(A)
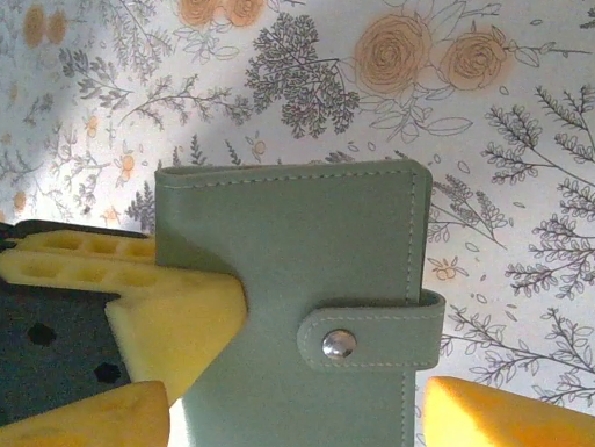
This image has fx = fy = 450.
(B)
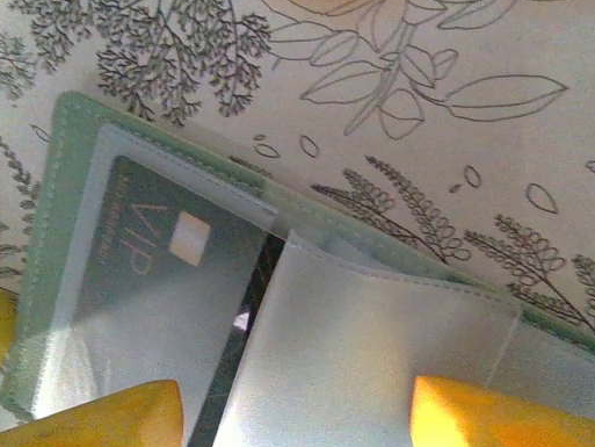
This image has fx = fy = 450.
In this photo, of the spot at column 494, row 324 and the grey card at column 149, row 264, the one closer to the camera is the spot at column 494, row 324.
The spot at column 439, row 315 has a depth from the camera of 0.091 metres.
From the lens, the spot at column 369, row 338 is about 0.095 metres away.
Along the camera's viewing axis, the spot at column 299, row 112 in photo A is 0.258 metres out.
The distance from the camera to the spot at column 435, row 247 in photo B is 0.095 metres.
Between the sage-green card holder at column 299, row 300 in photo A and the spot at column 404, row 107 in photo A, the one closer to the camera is the sage-green card holder at column 299, row 300 in photo A.
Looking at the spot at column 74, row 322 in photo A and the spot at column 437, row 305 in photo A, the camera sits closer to the spot at column 74, row 322 in photo A.
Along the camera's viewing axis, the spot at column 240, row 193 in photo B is 0.108 metres out.
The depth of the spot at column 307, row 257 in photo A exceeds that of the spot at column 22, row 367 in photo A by 0.025 metres.
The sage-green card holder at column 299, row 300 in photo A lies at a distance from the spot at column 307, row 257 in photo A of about 0.013 metres.
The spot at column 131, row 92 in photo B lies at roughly 0.115 metres from the camera.
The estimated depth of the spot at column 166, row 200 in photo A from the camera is 0.119 metres.
